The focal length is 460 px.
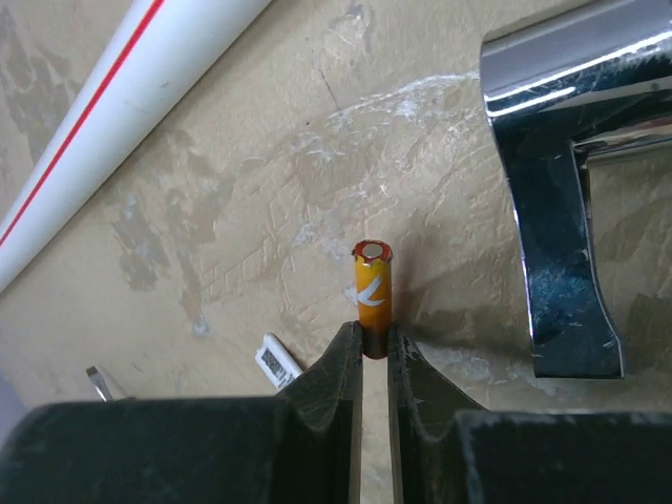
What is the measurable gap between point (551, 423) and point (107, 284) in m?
0.296

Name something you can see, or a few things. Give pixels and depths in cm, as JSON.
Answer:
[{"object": "battery", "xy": [372, 286], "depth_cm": 12.5}]

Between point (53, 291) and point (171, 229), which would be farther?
point (53, 291)

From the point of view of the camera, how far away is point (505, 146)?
2.97 inches

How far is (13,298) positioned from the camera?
0.431 meters

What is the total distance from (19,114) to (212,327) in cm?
15.9

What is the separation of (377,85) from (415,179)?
1.04 inches

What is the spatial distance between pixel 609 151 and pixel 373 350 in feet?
0.299

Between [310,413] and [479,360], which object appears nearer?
[310,413]

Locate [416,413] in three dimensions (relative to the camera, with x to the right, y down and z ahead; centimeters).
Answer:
(1.4, 2.7, 7.6)

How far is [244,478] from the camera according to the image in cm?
3.1

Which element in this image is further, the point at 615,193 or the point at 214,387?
the point at 214,387

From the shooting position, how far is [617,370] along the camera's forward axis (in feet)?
0.241

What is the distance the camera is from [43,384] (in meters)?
0.508

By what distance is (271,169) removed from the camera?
15.8 centimetres

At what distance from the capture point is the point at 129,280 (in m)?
0.265

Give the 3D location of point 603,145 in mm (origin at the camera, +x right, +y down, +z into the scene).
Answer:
(43, -17, 69)

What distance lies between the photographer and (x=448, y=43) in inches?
4.08
